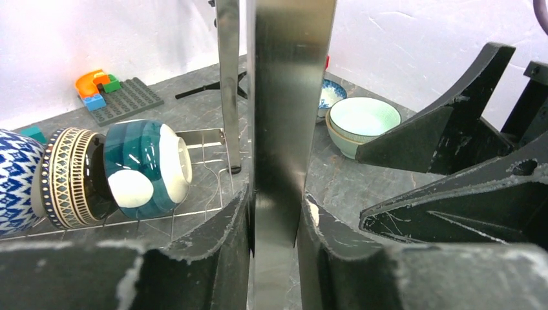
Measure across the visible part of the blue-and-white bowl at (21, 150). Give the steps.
Physical span ≈ 9.7 cm
Opposite edges: (22, 135), (22, 230)
Apparent span = 230 - 135 = 95 px
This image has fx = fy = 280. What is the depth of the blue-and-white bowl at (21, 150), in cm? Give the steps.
Distance from the camera = focal length × physical span / apparent span = 280 × 9.7 / 95 = 28.6 cm
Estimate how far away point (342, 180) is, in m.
0.441
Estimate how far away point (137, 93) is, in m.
0.589
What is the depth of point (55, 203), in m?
0.259
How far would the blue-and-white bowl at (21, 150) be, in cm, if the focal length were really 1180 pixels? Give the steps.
Distance from the camera = focal length × physical span / apparent span = 1180 × 9.7 / 95 = 120.5 cm
